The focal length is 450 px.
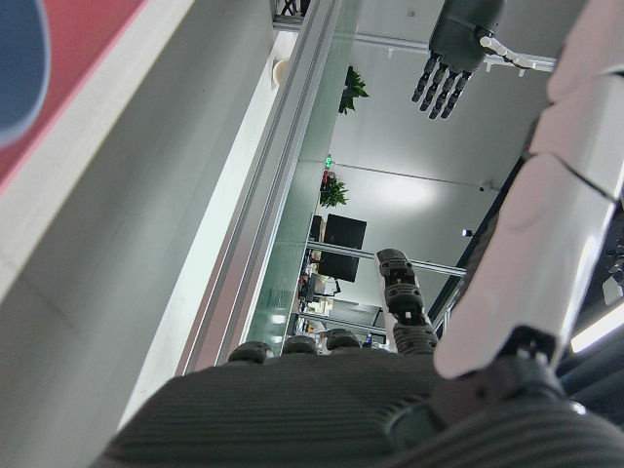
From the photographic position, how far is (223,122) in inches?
33.75

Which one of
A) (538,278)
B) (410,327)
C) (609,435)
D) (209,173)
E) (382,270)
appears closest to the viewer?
(609,435)

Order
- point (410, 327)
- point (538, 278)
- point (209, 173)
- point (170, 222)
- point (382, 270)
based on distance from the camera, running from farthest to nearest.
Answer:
point (209, 173), point (170, 222), point (382, 270), point (410, 327), point (538, 278)

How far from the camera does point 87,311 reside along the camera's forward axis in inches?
20.59

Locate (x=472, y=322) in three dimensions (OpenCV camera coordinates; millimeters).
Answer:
(35, 19, 100)

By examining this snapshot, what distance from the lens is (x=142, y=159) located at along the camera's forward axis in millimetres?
589

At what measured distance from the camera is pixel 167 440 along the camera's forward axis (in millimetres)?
86

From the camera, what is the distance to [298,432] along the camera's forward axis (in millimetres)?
85

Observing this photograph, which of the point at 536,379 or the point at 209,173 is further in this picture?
the point at 209,173

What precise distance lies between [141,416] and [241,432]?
2.1 centimetres

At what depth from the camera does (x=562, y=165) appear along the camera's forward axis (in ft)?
0.348

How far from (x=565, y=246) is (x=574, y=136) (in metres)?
0.029

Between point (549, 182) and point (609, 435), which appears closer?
point (609, 435)

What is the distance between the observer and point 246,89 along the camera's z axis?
3.141ft

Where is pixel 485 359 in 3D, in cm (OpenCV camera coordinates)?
(3.6, 2.6, 9.5)

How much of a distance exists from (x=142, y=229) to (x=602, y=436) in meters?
0.610

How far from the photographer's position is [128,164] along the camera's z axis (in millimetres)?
556

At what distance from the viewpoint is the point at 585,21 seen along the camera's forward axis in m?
0.123

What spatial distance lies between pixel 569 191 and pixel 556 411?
4.9 centimetres

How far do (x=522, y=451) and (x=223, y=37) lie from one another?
0.835 m

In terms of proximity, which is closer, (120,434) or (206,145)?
(120,434)

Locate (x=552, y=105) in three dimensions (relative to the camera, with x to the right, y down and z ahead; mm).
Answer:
(64, -35, 120)

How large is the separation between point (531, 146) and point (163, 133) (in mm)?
590
